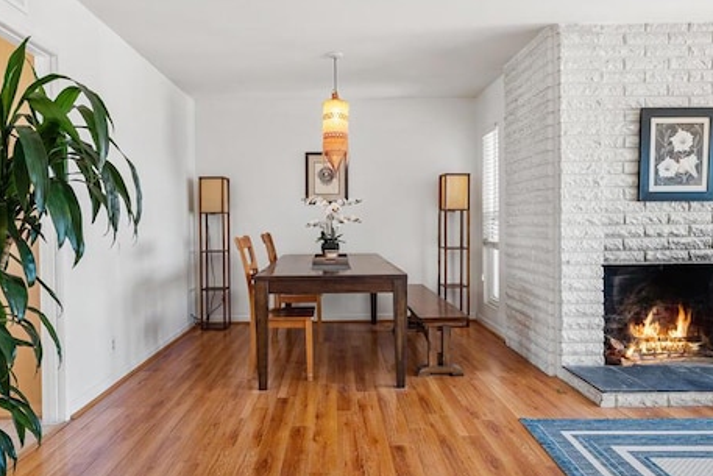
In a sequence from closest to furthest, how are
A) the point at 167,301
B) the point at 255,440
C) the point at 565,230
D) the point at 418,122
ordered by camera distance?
the point at 255,440, the point at 565,230, the point at 167,301, the point at 418,122

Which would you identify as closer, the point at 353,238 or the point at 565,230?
the point at 565,230

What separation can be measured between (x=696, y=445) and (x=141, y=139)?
4179mm

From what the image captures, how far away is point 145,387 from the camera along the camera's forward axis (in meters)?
3.39

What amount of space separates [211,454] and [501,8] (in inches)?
126

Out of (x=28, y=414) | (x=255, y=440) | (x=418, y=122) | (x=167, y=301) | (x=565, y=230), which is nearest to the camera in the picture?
(x=28, y=414)

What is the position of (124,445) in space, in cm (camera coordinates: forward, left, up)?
(251, 121, -108)

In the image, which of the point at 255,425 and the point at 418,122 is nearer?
the point at 255,425

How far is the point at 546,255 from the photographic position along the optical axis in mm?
3811

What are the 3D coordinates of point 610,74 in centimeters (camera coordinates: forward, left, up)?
(365, -183, 119)

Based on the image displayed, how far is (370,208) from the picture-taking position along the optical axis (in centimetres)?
564

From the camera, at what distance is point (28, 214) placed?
1.43 metres

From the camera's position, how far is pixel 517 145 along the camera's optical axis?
14.3ft

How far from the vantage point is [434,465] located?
2.34 m

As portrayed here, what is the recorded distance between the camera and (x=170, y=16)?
3275 millimetres

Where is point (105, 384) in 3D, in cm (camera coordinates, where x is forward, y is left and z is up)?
(328, 171, -100)

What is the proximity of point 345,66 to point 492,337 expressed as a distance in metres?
2.93

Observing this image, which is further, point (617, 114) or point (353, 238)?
point (353, 238)

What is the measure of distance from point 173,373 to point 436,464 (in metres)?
2.23

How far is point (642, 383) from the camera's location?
328 centimetres

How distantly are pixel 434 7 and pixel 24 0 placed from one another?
7.82 feet

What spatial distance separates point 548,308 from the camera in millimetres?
3779

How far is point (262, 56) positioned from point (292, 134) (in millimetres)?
1497
